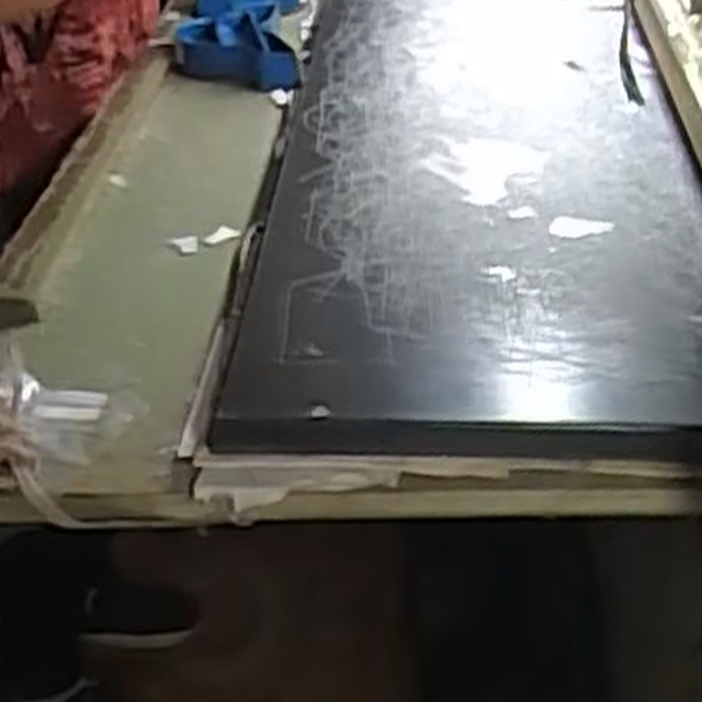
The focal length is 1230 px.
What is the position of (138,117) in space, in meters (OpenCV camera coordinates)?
(-0.171, -0.190, 1.017)

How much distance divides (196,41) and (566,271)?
0.553 meters

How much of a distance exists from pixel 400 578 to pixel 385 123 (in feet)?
2.724

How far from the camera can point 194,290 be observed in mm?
786

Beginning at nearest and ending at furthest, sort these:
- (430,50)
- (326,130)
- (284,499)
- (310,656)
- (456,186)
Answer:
(284,499) → (456,186) → (326,130) → (430,50) → (310,656)

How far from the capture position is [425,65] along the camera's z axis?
110.0cm

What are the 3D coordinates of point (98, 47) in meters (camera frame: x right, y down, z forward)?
(-0.198, -0.239, 0.991)

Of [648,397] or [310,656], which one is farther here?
[310,656]

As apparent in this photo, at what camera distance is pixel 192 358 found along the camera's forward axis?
0.703 m

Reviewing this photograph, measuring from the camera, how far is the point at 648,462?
1.958ft

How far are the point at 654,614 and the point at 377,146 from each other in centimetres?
89.8

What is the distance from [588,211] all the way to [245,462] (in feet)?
1.052

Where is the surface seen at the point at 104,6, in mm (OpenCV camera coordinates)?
(-190, -267, 974)

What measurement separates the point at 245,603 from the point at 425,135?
0.907 m

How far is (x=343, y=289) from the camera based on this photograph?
2.319 ft

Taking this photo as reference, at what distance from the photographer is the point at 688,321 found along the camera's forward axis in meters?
0.675

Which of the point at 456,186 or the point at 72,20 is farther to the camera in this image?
the point at 72,20

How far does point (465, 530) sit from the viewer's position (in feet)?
5.270

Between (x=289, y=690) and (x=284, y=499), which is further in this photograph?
(x=289, y=690)

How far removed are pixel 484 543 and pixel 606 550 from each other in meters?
0.159

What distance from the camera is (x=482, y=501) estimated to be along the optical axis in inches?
23.36

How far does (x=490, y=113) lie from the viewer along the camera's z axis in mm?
966

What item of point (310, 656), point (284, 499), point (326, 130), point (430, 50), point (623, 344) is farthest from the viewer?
point (310, 656)
